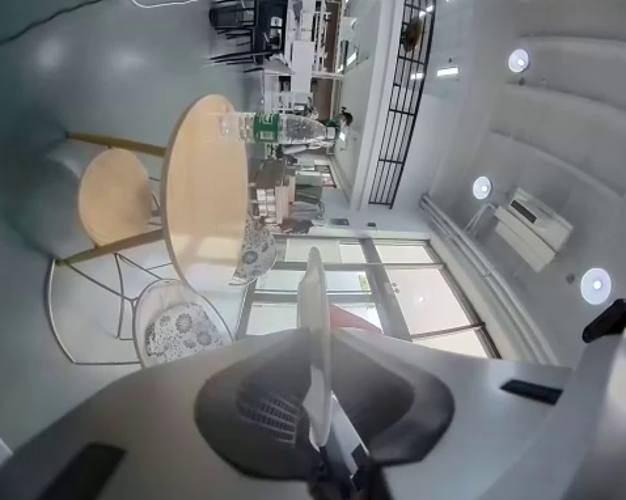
Along the camera's viewing axis, the table at pixel (204, 191) is 42 centimeters out.
Of the point at (397, 98) and the point at (407, 149), the one with the larger depth is the point at (407, 149).
A string stretched from the point at (397, 98) to the table at pixel (204, 191) would measure 499 centimeters.
The point at (239, 330) lies at roughly 288 centimeters from the camera.
The point at (300, 240) is at a depth of 434 centimeters.
